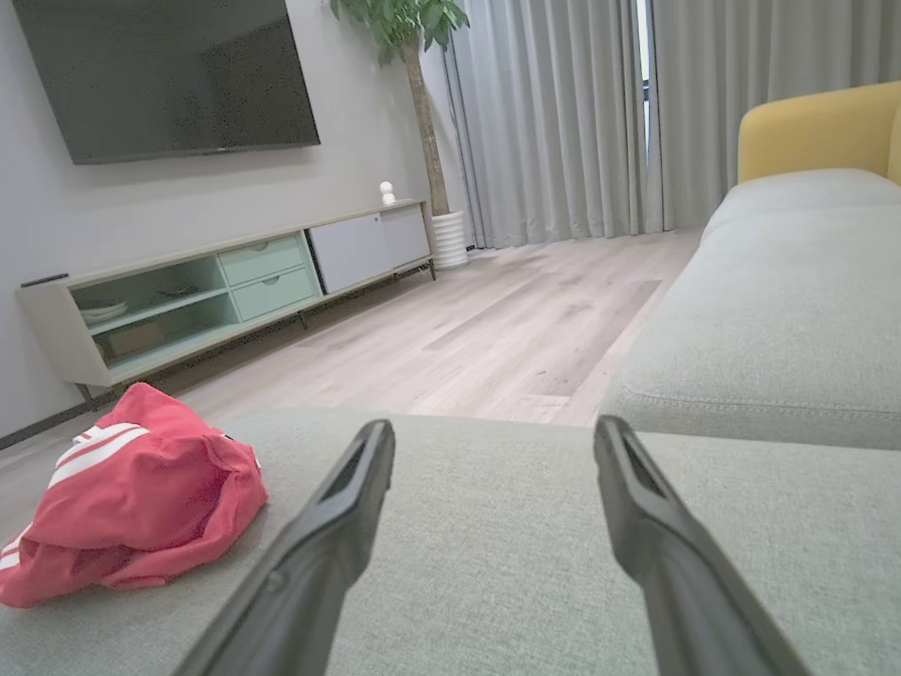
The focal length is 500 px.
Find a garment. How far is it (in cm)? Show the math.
Location: (135, 494)
Endpoints: (51, 477), (193, 568)
Size in the image = √((193 − 51)² + (568 − 477)²) = 169 px
Real size ≈ 9.7 cm
Distance from the camera = focal length × real size / size in the image = 500 × 9.7 / 169 = 28.7 cm
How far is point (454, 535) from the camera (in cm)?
29.8
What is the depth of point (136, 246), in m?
1.94
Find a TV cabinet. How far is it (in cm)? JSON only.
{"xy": [225, 283], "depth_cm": 194.7}
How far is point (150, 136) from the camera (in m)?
1.86
